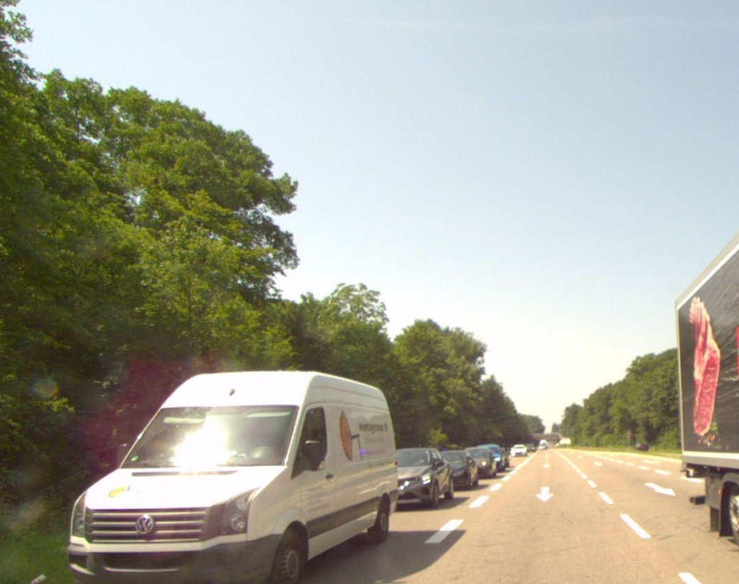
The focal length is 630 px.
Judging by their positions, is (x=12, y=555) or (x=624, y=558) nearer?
(x=624, y=558)

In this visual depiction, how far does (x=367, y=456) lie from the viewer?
970cm

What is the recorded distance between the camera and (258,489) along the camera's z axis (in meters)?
6.67

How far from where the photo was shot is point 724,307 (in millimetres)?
6960

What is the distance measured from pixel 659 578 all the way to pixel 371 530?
182 inches

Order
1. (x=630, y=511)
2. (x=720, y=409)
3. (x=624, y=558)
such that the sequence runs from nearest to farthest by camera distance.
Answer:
(x=720, y=409) < (x=624, y=558) < (x=630, y=511)

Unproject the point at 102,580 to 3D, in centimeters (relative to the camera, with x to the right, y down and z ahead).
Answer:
(-238, 264, 622)

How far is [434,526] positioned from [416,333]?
54.5m

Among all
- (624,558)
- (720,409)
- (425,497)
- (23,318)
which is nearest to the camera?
(720,409)

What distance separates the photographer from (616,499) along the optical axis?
15748mm

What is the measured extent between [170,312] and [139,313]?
3520 millimetres

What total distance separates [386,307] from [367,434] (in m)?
66.5

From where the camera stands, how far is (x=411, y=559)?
8.97 metres

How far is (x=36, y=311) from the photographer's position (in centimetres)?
1816

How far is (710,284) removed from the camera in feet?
24.6

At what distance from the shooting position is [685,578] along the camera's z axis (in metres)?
6.19

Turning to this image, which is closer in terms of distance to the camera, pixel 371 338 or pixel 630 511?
pixel 630 511

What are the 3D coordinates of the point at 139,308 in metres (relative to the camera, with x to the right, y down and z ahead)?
(-9.73, 1.11, 33.05)

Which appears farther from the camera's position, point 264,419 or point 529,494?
point 529,494

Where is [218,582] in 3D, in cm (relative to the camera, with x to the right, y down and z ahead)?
(-137, 265, 599)

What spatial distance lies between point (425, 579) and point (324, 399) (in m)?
2.67

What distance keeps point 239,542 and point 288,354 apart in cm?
3167

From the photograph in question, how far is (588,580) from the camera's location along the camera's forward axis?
662 centimetres
